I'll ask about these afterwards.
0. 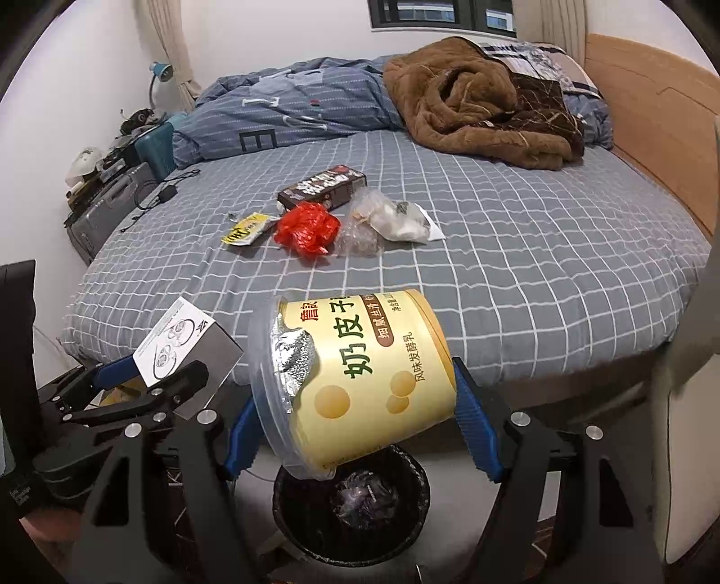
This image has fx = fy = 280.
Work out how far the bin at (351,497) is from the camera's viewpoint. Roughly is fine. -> 551 mm
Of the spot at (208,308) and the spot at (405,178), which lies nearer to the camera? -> The spot at (208,308)
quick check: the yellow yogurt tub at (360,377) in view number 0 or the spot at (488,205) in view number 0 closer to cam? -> The yellow yogurt tub at (360,377) in view number 0
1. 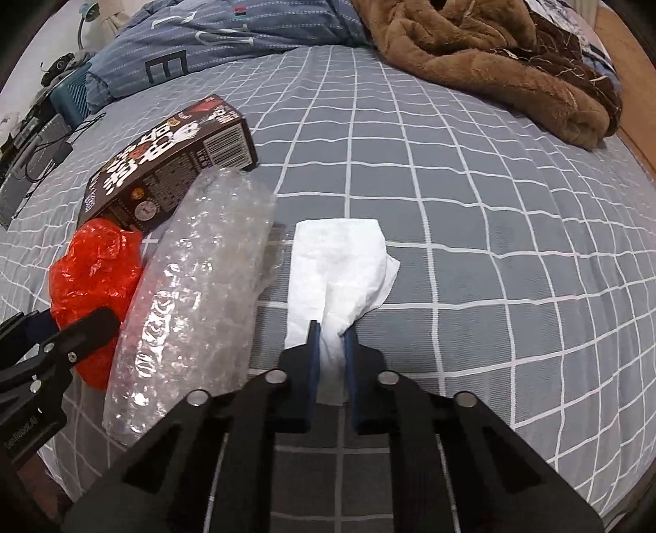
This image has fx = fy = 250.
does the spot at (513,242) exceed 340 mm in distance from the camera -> No
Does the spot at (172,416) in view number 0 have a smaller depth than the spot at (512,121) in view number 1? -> Yes
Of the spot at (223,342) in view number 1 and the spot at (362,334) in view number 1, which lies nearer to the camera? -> The spot at (223,342) in view number 1
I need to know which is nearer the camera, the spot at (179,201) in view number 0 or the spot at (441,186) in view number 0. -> The spot at (441,186) in view number 0
